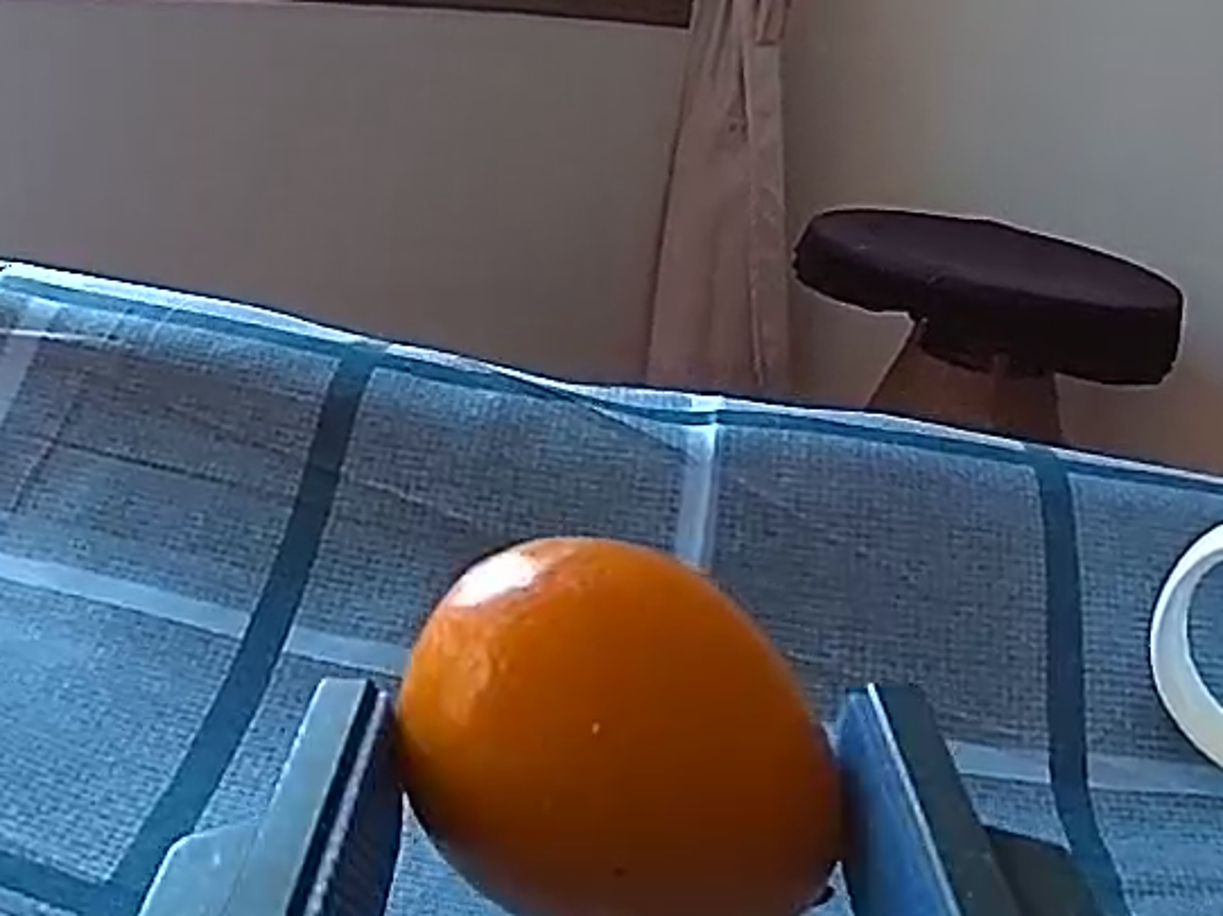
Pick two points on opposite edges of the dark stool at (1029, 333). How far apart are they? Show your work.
True span ≈ 54.3 cm
Endpoints: (821, 295), (1172, 359)
Span in the image = sqrt((1172 - 821)^2 + (359 - 295)^2) = 357 px
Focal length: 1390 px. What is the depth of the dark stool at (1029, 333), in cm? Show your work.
Depth = focal length * true span / span in the image = 1390 * 54.3 / 357 = 211.4 cm
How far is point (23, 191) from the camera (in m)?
1.436
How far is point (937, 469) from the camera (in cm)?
39.6
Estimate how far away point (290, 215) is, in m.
1.796
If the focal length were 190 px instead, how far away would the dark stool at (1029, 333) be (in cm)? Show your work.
Depth = focal length * true span / span in the image = 190 * 54.3 / 357 = 28.9 cm
